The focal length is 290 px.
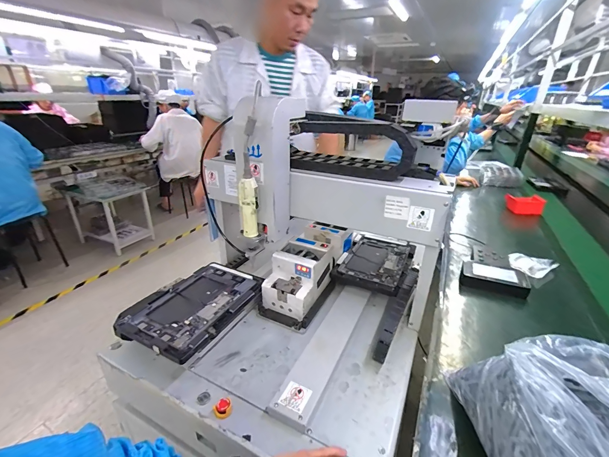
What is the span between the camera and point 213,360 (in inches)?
25.03

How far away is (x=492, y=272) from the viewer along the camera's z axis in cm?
82.3

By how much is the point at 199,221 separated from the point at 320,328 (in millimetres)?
2360

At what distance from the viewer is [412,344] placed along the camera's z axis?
2.271 ft

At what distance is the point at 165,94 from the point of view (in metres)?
2.48

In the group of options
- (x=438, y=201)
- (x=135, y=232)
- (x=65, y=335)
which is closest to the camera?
(x=438, y=201)

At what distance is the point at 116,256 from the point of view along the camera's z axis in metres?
2.12

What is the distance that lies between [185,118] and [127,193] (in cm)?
72.7

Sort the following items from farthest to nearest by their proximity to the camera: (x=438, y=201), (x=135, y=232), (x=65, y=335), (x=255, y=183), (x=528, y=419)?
1. (x=135, y=232)
2. (x=65, y=335)
3. (x=255, y=183)
4. (x=438, y=201)
5. (x=528, y=419)

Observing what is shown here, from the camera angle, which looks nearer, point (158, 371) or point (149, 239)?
point (158, 371)

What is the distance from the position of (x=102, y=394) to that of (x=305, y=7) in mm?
1694

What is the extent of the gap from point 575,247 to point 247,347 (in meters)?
1.23

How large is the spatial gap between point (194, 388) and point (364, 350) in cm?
37.3

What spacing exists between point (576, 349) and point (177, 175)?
8.728 feet

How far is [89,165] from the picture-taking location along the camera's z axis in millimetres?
2232

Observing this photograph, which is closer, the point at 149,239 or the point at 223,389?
the point at 223,389

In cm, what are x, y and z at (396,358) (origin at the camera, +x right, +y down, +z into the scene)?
(20.6, 29.2, 65.1)

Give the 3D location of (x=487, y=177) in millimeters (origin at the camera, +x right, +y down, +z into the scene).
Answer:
(1122, -315, 1783)

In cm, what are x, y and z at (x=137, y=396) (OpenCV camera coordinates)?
(-40.4, 40.7, 70.3)

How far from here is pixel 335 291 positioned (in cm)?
85.1

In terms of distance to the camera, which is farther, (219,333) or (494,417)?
(219,333)

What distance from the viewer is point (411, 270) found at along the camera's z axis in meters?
0.82

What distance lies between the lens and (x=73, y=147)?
1.86 metres
